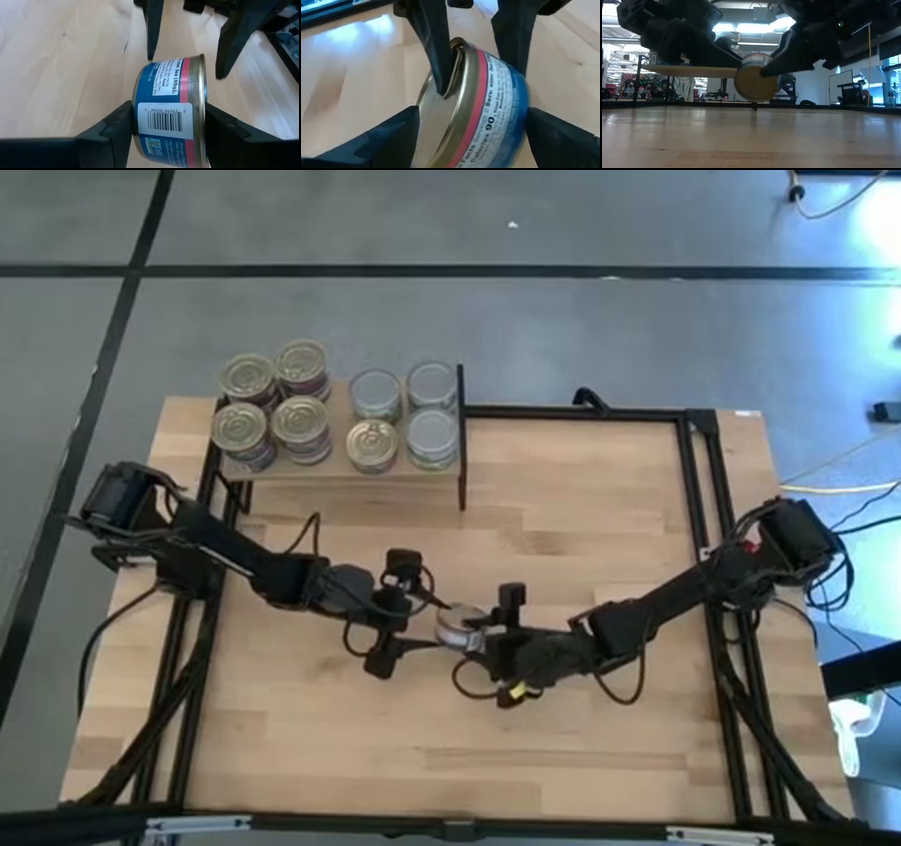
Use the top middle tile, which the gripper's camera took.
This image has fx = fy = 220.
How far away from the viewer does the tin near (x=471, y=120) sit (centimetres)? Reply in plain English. The tin near (x=471, y=120) lies at roughly 10.3 centimeters from the camera.
